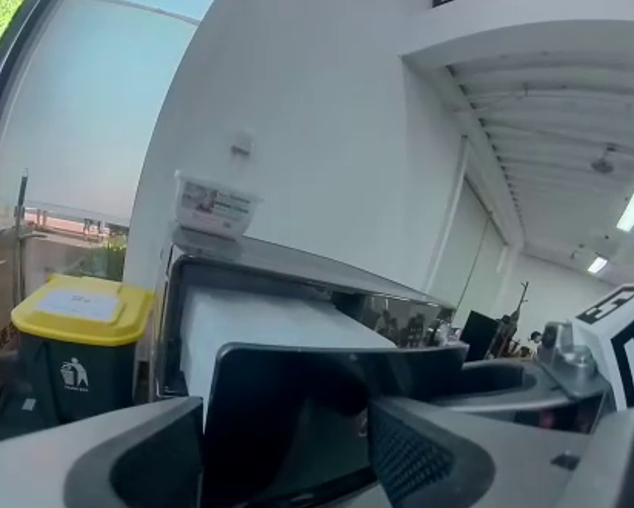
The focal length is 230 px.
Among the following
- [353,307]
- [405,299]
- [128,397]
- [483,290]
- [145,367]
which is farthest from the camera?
[483,290]

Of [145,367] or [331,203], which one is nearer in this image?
[145,367]

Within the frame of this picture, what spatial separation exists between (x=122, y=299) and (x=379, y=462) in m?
0.80

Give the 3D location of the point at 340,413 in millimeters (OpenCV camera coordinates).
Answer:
(13, 70, 89)

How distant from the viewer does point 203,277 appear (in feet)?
0.45

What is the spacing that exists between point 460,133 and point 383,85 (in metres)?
1.23

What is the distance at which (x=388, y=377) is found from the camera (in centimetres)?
10.3

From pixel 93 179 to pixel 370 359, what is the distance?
4.446 ft

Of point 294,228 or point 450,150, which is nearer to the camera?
point 294,228

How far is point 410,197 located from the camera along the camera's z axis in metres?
1.73

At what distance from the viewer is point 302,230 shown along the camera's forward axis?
122.5cm

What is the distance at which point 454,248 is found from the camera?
8.963 feet

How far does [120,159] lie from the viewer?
2.837 ft

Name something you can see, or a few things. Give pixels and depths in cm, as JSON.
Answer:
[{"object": "yellow-lidded bin", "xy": [79, 333], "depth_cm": 36.4}]

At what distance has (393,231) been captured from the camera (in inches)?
66.29

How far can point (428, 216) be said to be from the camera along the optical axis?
1949 millimetres

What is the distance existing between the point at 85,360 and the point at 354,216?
1.42 m

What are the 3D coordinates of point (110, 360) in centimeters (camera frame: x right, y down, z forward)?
(-52.6, 26.3, 41.1)
